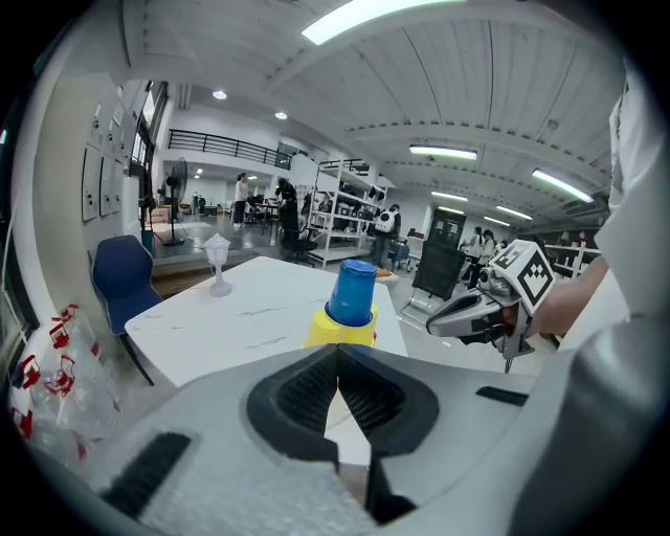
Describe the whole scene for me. The photo shows a large, bright indoor workspace seen through a wide-angle lens, with a white table in front of a gripper. A few small items stand on the table, and another hand-held gripper with a black-and-white marker is on the right. Shelves, a standing fan and several people are in the background.
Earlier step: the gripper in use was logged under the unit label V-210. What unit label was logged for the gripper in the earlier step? V-210
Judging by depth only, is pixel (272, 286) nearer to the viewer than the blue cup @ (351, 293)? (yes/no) No.
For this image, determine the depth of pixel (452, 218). 433.8 cm.
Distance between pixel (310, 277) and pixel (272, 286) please 18.5 cm.
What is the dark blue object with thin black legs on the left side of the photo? It is a chair.
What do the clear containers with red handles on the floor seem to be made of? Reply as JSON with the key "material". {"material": "plastic"}
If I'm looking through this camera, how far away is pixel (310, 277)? 70.5 cm.
